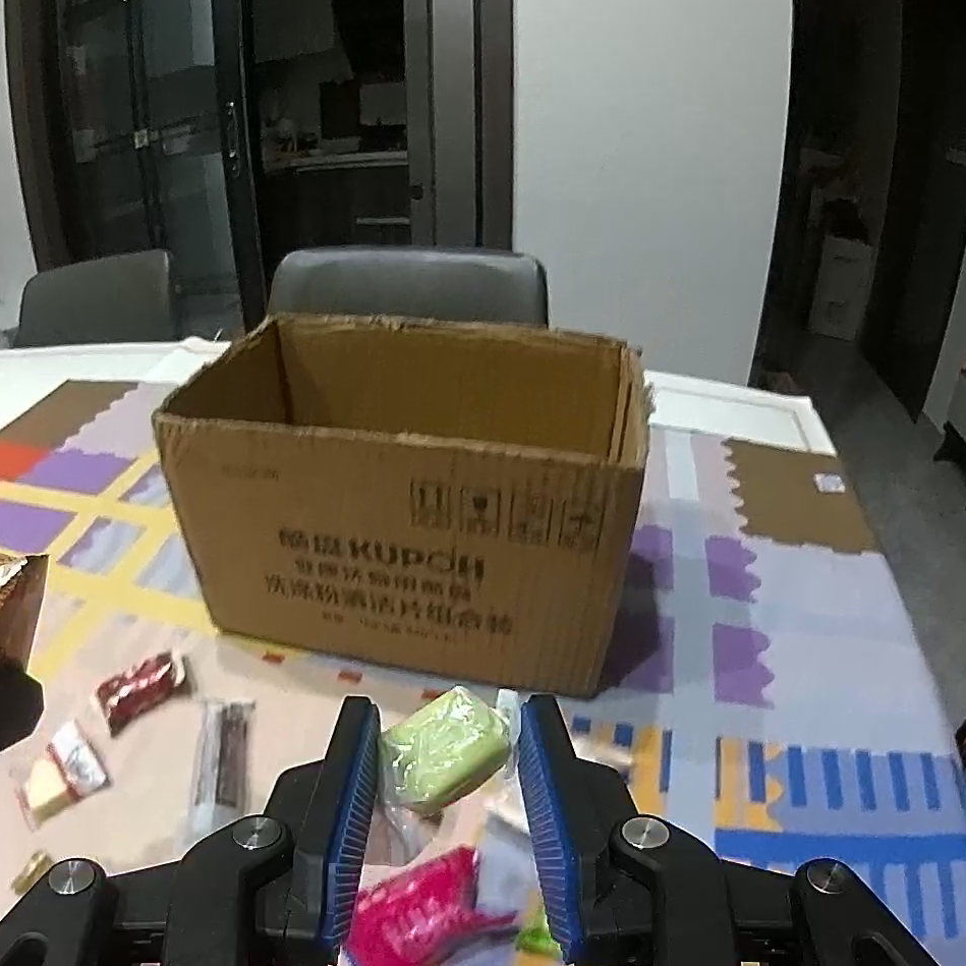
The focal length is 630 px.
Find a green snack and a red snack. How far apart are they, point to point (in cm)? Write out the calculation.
Green snack: pixel (452, 742), depth ~ 11.3 cm
Red snack: pixel (135, 691), depth ~ 32.1 cm
Offset across the image ~ 18.5 cm
Depth offset = 32.1 - 11.3 = 20.8 cm
Distance = sqrt(offset across the image**2 + depth offset**2) = sqrt(18.5**2 + 20.8**2) = 27.8 cm
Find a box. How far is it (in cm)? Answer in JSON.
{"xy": [390, 490], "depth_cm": 26.9}
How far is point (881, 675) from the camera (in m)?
0.33
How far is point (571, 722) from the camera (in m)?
0.32
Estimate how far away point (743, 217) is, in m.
1.13
